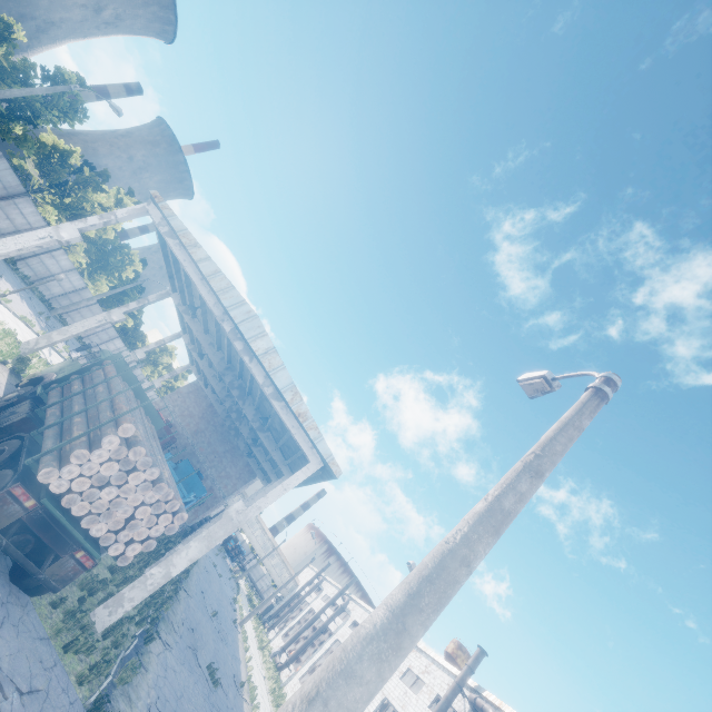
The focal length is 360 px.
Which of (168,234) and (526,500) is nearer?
(526,500)

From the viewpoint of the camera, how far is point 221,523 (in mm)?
11992

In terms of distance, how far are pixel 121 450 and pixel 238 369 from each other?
11615 millimetres

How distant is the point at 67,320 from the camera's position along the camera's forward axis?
37.9 m

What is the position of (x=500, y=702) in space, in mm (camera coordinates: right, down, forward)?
(8423, 20260, 20812)

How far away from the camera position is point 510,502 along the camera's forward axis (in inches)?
133

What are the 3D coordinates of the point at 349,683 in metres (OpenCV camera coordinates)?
(-0.04, 2.24, 2.44)

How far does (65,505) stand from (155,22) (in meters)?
108

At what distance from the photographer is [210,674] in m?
17.2

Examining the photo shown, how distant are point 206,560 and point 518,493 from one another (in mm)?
44212

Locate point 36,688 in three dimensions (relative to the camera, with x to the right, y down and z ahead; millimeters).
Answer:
(-6064, 6296, 6750)

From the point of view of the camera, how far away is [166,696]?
11750 mm

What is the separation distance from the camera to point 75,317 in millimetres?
38125

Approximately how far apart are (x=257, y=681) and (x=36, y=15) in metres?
106

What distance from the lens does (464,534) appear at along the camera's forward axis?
316 centimetres

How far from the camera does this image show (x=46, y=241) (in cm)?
1355

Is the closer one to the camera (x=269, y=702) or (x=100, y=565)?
(x=100, y=565)

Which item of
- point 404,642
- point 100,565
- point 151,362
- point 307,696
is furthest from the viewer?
point 151,362

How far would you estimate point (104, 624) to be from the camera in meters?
10.2

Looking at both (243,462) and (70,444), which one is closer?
(70,444)

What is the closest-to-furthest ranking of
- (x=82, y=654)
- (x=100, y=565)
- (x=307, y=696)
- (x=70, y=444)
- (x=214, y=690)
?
(x=307, y=696) → (x=70, y=444) → (x=82, y=654) → (x=100, y=565) → (x=214, y=690)

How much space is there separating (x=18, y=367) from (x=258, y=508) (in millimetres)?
12908

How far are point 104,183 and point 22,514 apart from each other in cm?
3140
